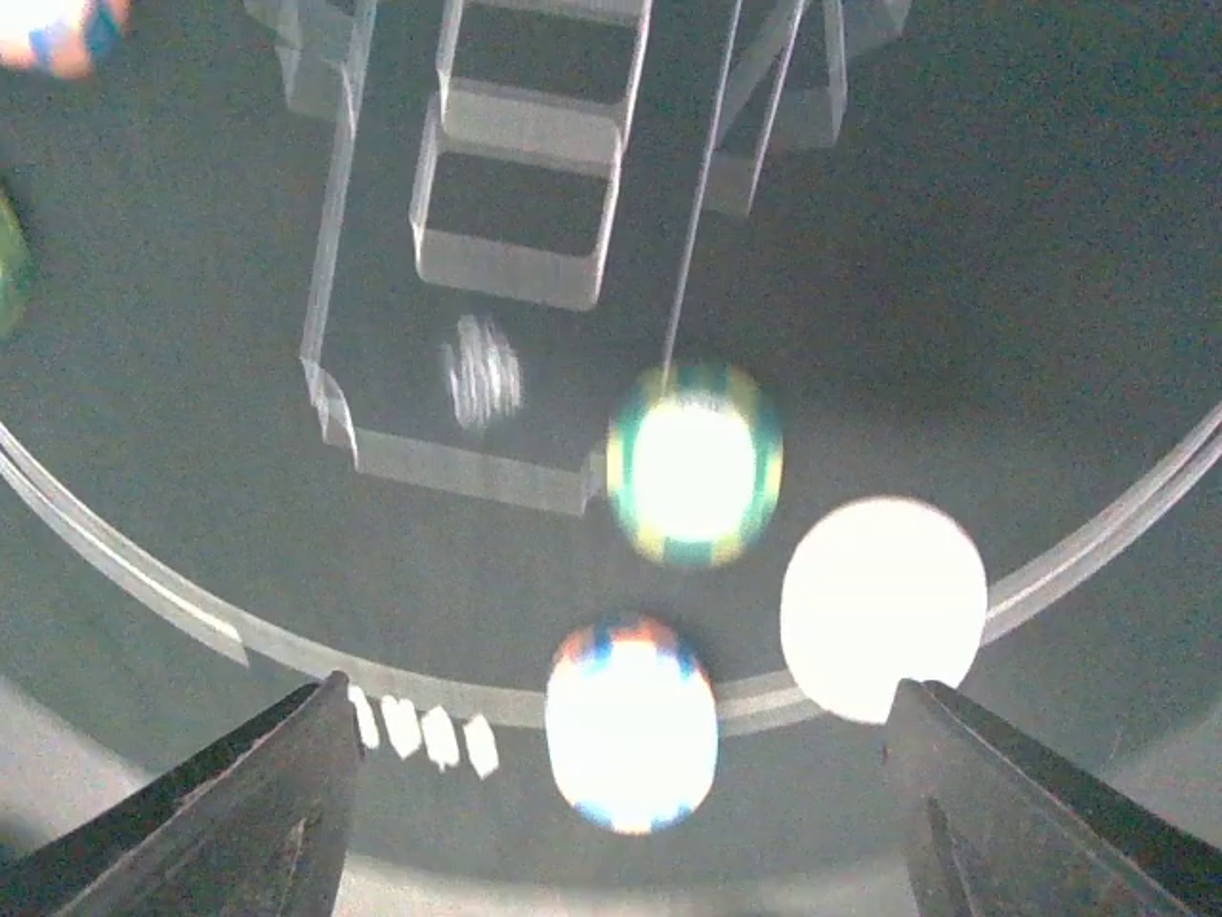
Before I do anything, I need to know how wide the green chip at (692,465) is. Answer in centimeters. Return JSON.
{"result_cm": 4.1}
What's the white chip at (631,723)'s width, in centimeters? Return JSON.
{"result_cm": 4.0}
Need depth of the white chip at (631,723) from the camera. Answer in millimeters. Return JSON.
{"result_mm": 173}
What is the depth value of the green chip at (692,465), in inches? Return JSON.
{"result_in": 6.8}
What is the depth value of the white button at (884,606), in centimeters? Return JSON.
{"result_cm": 17.9}
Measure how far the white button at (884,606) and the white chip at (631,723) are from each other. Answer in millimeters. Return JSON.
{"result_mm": 67}
